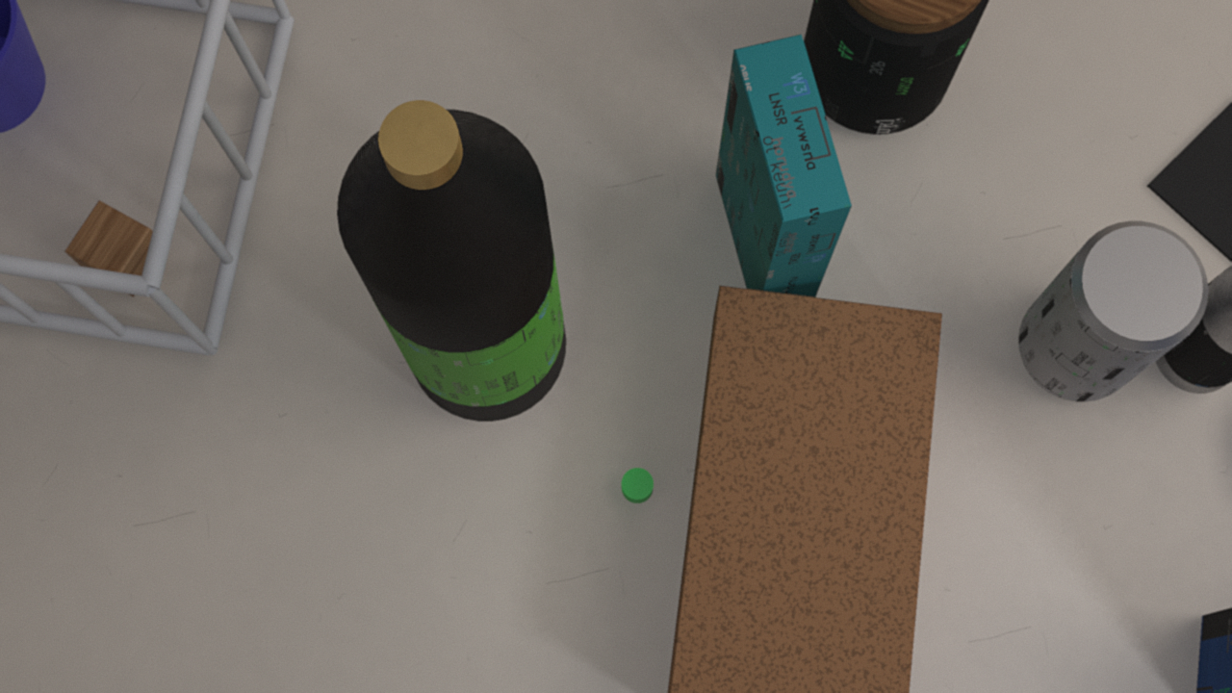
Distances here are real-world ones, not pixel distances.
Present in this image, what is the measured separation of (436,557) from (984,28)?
438 mm

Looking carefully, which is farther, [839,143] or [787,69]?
[839,143]

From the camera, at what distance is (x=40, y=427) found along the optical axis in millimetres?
910

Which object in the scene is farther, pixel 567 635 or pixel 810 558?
pixel 567 635

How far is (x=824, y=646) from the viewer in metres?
0.81

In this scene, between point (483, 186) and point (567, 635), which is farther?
point (567, 635)

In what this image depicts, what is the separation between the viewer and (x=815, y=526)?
32.67 inches

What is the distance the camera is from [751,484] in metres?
0.83

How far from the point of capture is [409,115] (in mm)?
621

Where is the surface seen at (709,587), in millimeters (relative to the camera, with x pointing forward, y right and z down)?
(823, 47, 120)

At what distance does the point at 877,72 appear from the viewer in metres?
0.86

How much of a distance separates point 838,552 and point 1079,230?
250mm

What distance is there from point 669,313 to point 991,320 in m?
0.18

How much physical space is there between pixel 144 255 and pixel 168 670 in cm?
22.6

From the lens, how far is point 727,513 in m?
0.83

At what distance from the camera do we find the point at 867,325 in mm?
855

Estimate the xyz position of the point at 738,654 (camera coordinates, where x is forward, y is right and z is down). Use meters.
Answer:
(0.814, 0.060, 0.152)
